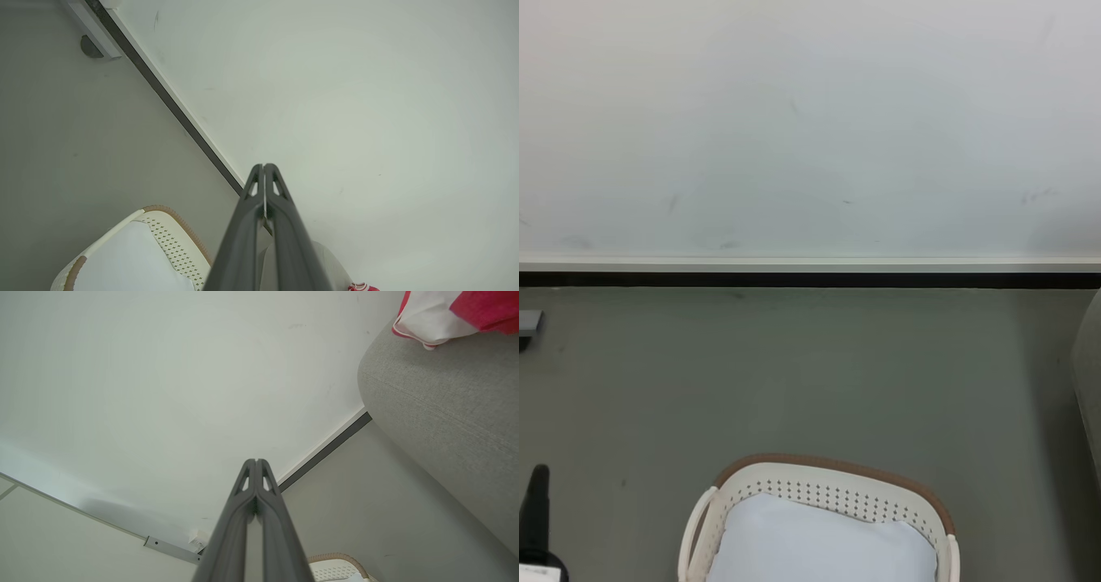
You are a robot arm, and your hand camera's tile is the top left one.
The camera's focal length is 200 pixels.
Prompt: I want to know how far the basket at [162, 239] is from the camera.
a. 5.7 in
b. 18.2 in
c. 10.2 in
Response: b. 18.2 in

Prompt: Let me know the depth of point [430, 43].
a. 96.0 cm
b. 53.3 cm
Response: b. 53.3 cm

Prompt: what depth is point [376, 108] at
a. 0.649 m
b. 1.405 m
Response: a. 0.649 m

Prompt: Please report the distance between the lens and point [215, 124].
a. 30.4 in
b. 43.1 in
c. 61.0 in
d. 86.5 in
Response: a. 30.4 in

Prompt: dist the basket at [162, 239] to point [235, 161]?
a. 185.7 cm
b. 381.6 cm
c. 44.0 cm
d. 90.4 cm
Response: c. 44.0 cm

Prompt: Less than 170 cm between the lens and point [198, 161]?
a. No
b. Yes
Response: b. Yes

